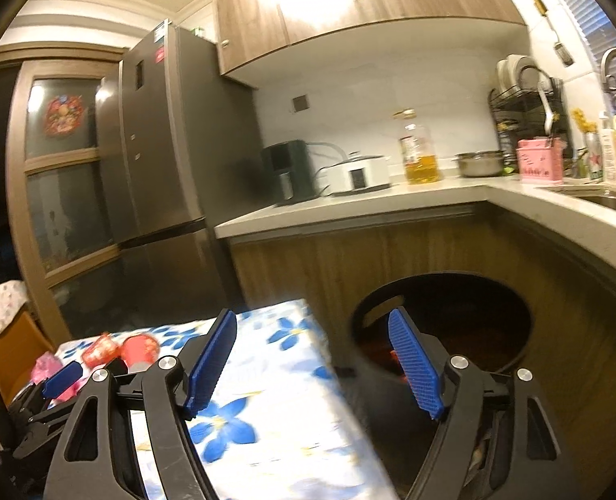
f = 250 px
Between the red cup seen at (141, 347) and the surface at (332, 348), what's closest to the camera?
The red cup seen at (141, 347).
In this image, which is closer: the surface at (129, 240) or the bin seen at (443, 321)?
The bin seen at (443, 321).
Has the surface at (190, 70) got more than 300 millimetres of space between it and the camera? Answer yes or no.
Yes.
What depth does the camera see the surface at (193, 112) at in mm? Roughly is fine. Don't use digits.
Eight hundred thirty-four millimetres.
